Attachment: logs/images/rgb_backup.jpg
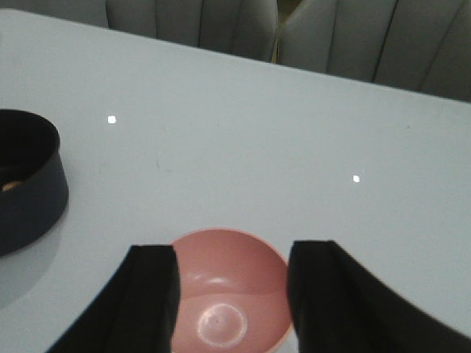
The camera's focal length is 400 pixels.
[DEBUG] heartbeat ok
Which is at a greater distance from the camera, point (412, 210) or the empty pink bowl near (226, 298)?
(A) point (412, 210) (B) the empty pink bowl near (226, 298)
A

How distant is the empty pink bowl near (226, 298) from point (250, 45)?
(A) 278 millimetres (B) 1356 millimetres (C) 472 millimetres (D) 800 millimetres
D

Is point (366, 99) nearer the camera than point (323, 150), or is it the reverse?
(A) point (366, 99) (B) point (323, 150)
B

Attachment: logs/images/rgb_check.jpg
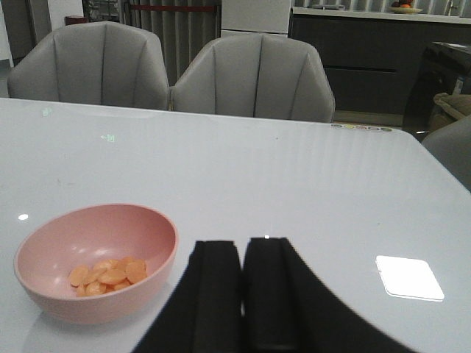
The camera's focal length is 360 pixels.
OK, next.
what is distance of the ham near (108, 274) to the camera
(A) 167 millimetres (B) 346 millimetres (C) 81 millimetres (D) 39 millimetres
B

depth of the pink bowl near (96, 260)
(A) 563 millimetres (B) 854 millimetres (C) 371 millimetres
C

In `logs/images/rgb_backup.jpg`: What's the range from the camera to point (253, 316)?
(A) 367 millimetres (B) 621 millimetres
A

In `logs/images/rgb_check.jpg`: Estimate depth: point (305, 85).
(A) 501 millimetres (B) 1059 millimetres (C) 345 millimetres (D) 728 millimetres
B

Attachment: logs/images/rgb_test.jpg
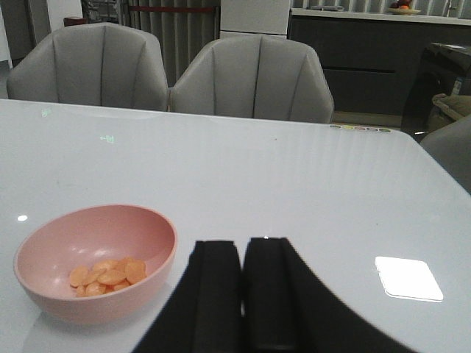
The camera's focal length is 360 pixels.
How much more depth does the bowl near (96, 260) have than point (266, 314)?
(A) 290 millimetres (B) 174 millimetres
A

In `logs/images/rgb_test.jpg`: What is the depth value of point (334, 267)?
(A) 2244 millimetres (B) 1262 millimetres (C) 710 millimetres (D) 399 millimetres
D

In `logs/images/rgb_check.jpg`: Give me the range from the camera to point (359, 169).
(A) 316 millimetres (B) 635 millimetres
B

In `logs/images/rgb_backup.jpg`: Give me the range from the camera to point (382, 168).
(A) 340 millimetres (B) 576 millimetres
B

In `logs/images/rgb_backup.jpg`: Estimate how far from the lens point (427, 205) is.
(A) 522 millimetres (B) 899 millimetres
A

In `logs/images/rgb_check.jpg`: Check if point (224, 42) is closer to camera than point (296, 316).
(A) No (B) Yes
A

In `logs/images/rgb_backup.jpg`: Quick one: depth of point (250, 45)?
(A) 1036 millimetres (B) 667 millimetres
A

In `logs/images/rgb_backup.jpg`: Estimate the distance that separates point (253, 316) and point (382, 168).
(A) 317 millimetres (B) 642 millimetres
A

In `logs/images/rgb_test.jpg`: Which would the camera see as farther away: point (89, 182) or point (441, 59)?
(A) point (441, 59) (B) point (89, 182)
A

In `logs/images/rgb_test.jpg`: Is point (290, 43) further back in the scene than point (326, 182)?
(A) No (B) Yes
B

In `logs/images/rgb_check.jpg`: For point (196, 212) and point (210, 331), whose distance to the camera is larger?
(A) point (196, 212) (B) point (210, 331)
A

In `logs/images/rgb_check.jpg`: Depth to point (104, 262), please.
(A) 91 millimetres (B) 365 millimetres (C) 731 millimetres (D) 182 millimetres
B

